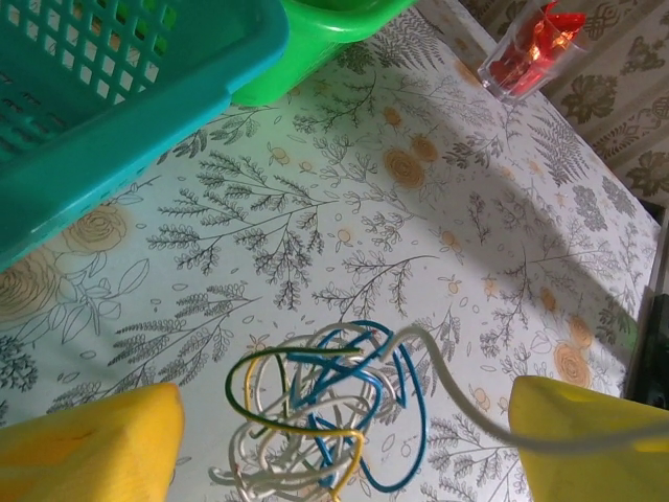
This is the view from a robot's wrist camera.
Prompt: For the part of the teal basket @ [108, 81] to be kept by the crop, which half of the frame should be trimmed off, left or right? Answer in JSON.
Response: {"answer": "right"}

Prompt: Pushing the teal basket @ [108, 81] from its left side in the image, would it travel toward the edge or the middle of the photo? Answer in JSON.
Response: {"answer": "the middle"}

